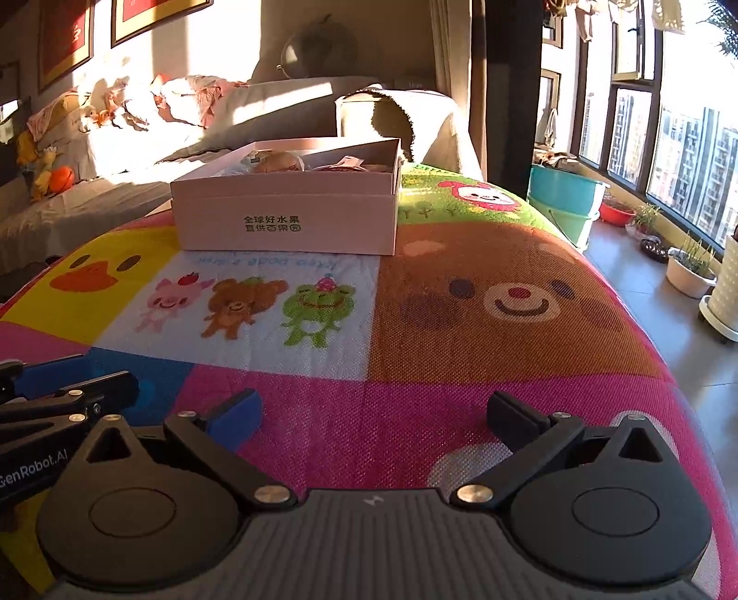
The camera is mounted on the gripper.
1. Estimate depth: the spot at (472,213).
about 13.3 in
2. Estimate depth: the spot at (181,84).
about 42.9 in
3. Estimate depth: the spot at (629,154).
about 86.4 in
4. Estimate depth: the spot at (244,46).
about 46.1 in
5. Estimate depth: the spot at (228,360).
about 7.1 in
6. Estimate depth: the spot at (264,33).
about 44.6 in
